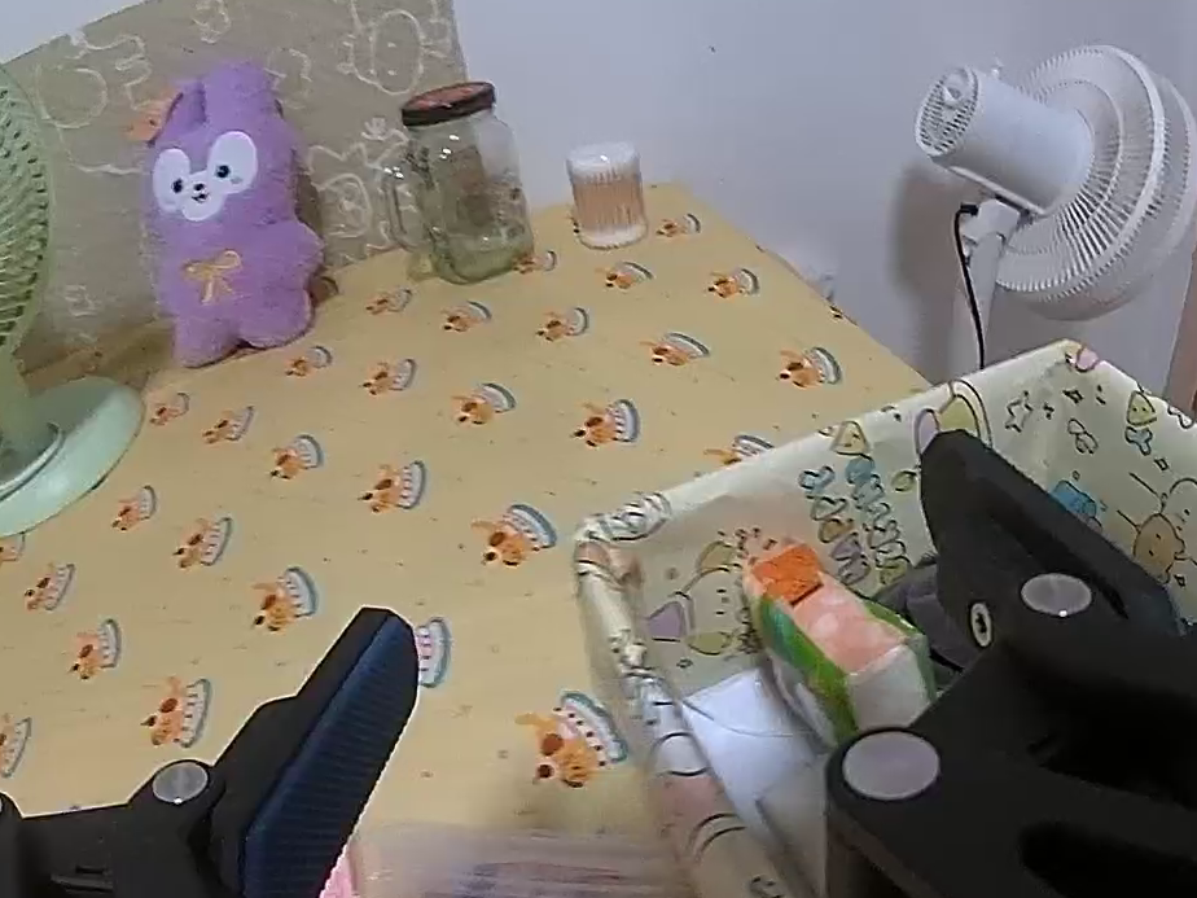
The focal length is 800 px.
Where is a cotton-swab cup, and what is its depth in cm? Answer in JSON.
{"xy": [610, 196], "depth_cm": 59.7}
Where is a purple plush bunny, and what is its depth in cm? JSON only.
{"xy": [228, 222], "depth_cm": 49.6}
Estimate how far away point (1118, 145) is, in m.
0.644
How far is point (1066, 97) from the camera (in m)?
0.710
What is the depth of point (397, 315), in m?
0.558
